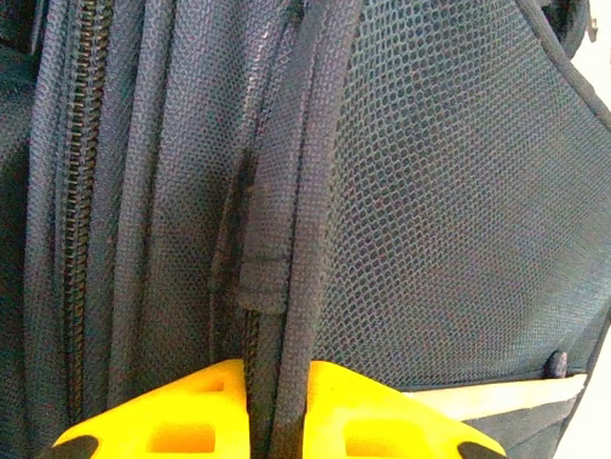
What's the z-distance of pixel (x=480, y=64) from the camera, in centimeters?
Approx. 11 cm
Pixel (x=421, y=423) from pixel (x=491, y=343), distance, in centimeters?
Approx. 9 cm
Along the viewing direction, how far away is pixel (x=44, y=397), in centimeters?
Approx. 10 cm
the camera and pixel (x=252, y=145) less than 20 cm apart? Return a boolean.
True
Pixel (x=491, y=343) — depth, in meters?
Approx. 0.15 m
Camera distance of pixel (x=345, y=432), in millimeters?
Approx. 67 mm
